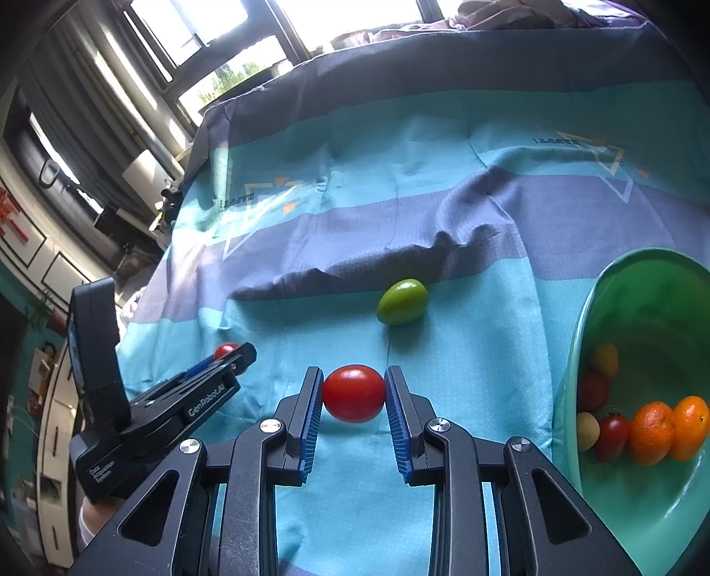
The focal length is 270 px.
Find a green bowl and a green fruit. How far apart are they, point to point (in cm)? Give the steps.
Green bowl: pixel (572, 354), depth ≈ 9.3 cm
Green fruit: pixel (403, 301), depth ≈ 21.2 cm
Difference in the image plane ≈ 6.5 cm
Depth difference = 21.2 - 9.3 = 11.9 cm
Distance = √(difference in the image plane² + depth difference²) = √(6.5² + 11.9²) = 13.6 cm
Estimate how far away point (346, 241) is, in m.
0.31
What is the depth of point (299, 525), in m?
0.15
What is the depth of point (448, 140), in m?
0.36
